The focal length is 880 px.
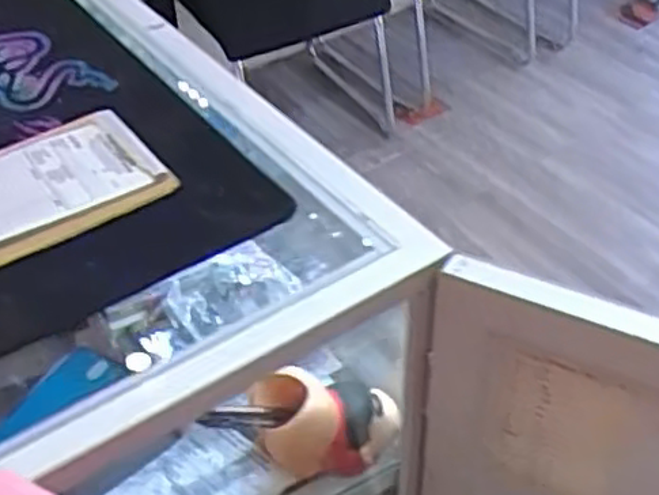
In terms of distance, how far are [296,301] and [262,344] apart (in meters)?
0.044

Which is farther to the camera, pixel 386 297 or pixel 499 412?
pixel 499 412

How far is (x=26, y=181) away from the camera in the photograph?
2.133 feet

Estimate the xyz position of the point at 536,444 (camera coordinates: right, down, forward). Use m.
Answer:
(0.160, 0.152, 0.689)

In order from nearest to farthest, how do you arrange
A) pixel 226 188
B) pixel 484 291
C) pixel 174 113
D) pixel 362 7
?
pixel 484 291, pixel 226 188, pixel 174 113, pixel 362 7

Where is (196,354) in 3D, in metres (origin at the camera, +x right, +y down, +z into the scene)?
(-0.083, 0.066, 0.544)

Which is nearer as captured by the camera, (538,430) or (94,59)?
(538,430)

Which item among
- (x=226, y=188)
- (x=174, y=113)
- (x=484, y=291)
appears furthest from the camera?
(x=174, y=113)

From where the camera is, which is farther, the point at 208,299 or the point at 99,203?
the point at 208,299

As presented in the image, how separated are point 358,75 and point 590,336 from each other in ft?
6.946

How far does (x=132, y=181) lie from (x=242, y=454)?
24.6 cm

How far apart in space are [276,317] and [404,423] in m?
0.246

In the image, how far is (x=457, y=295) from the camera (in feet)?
1.974

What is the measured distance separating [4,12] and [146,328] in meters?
0.323

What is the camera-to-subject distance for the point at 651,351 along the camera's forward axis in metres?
0.569

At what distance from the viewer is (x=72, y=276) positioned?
1.898 ft

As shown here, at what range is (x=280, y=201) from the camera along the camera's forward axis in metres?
0.652

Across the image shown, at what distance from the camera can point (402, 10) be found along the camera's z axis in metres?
2.555

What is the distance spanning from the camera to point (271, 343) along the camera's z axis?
0.549 meters

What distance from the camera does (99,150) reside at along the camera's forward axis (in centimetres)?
68.0

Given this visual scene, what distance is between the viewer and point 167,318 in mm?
810

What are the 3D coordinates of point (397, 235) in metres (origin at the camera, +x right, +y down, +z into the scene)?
(0.048, -0.008, 0.626)

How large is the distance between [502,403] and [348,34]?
2.025 metres
